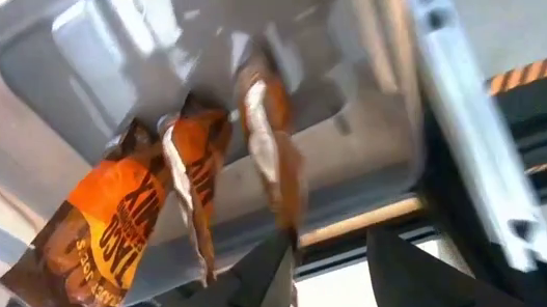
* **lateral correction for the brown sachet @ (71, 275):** left
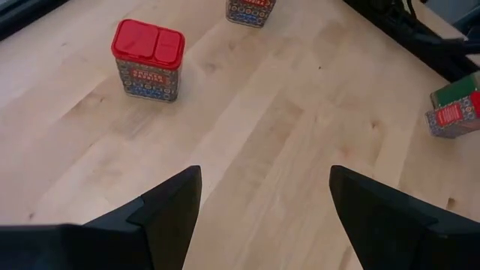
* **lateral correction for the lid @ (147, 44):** left
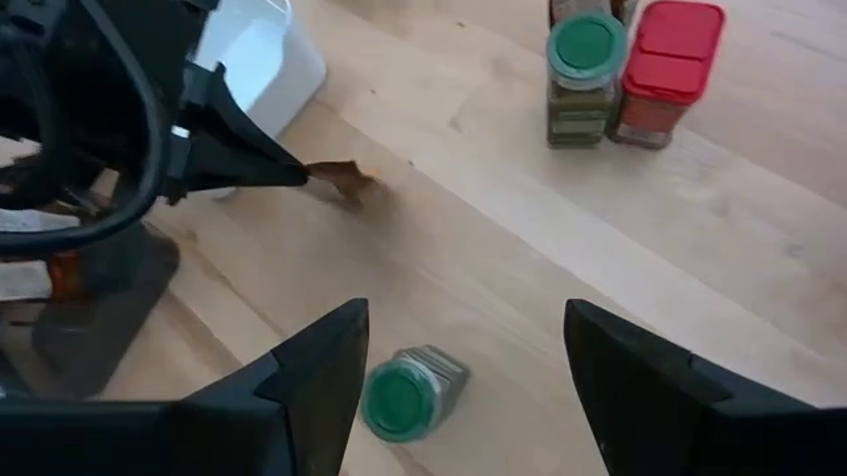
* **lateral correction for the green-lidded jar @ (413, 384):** left
